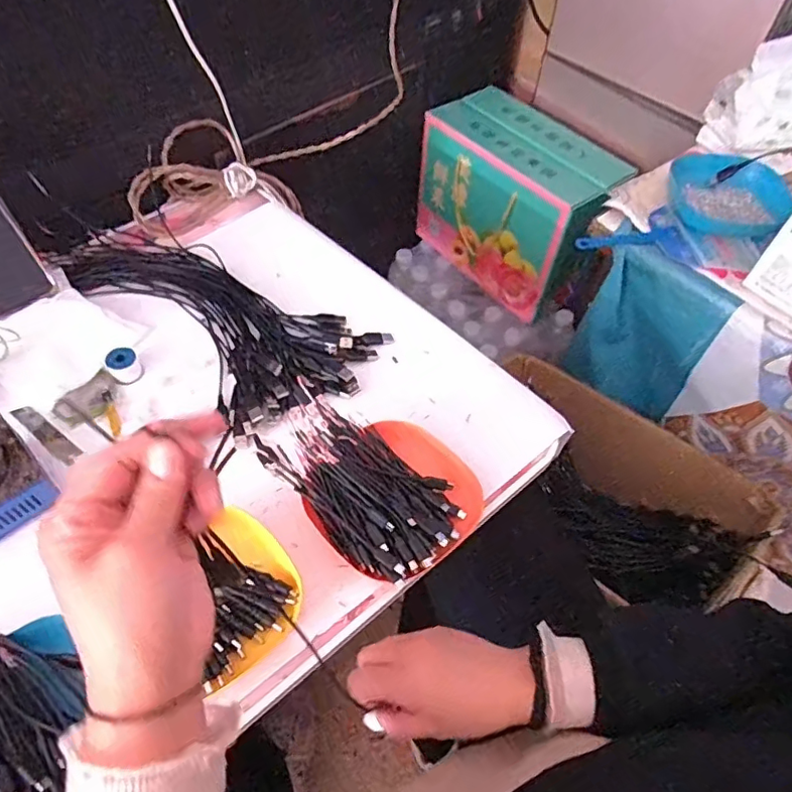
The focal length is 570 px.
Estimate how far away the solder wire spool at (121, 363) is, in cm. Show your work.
Edge pixels: (104, 366), (142, 366)
True span: about 3.9 cm
Span in the image = 142 - 104 = 38 px
Distance from the camera = focal length * true span / span in the image = 570 * 3.9 / 38 = 58.5 cm
